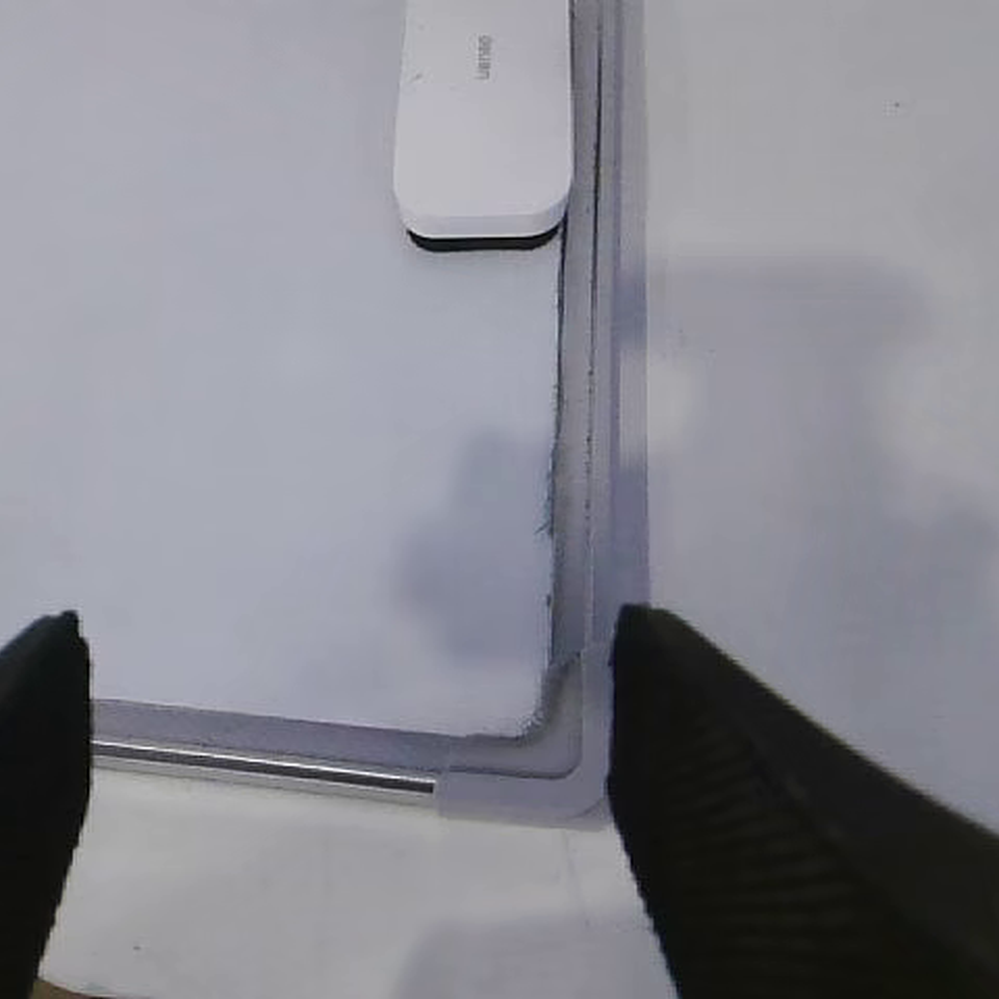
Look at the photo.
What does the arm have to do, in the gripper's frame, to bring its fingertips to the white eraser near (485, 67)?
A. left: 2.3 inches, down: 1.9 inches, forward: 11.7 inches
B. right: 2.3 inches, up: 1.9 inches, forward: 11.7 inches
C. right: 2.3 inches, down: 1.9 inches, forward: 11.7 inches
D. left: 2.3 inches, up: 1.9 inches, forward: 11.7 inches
B
